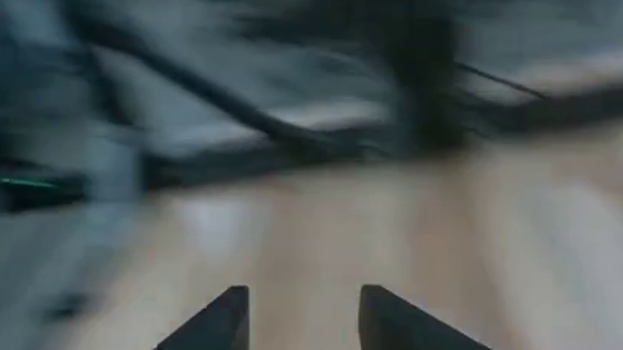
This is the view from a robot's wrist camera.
What's the depth of the surface at (266, 178) in this frame? Reply in plain English.
62.6 centimeters.
Report the depth value at the surface at (534, 319). Reply in plain English.
That's 36.1 centimeters.
closer to camera: the surface at (526, 282) or the surface at (40, 188)? Reply in plain English.
The surface at (526, 282), I think.
